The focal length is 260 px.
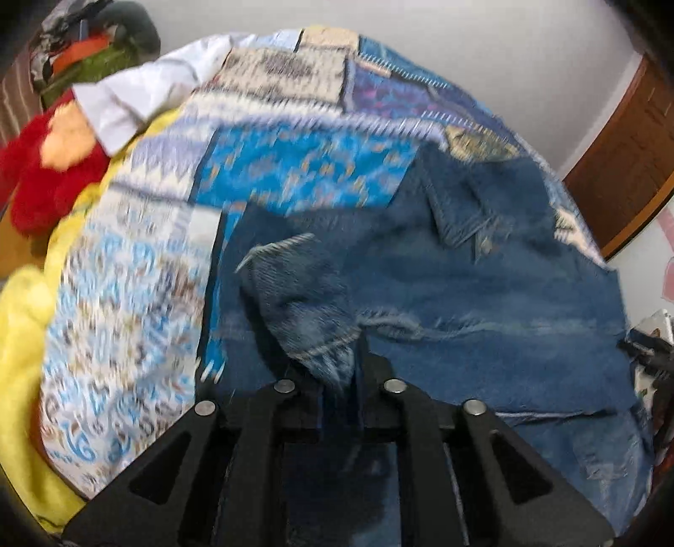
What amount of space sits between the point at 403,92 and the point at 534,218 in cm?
37.6

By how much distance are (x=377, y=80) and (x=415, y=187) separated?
0.368 m

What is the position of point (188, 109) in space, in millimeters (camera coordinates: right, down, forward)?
(-196, -213, 247)

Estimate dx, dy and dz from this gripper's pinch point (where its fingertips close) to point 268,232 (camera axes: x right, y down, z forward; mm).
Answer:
(-49, -62, 49)

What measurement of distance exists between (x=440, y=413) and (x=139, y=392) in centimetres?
15.5

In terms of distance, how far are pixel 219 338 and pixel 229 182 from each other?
137mm

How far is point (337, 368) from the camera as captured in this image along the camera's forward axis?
0.096 m

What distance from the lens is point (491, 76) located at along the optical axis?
3.186 feet

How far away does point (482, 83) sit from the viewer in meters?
1.024

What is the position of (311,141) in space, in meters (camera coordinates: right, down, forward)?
(-0.028, -0.136, 0.245)

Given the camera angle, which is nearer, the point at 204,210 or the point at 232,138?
the point at 204,210

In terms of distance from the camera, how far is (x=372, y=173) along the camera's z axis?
0.822 ft

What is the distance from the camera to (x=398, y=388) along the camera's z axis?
0.078 m

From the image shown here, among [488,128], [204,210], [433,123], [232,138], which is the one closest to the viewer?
[204,210]

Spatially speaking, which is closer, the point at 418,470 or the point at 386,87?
the point at 418,470

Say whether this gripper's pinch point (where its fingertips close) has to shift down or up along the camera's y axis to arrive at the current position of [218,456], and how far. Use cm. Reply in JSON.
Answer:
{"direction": "down", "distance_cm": 1.9}

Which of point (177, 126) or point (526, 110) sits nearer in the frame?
point (177, 126)

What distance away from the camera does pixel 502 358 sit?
160 millimetres

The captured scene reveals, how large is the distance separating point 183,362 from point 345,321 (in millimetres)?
115

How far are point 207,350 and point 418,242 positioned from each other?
0.190 metres

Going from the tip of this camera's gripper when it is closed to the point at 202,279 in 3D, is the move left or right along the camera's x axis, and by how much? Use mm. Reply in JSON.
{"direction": "left", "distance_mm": 98}

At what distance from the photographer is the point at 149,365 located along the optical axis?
118 millimetres

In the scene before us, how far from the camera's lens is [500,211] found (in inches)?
8.85

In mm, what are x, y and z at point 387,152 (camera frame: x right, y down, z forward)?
(53, -127, 252)

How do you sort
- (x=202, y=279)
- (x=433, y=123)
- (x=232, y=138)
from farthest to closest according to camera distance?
(x=433, y=123) > (x=232, y=138) > (x=202, y=279)

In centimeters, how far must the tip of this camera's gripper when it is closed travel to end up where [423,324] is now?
8.8

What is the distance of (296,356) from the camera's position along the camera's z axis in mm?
98
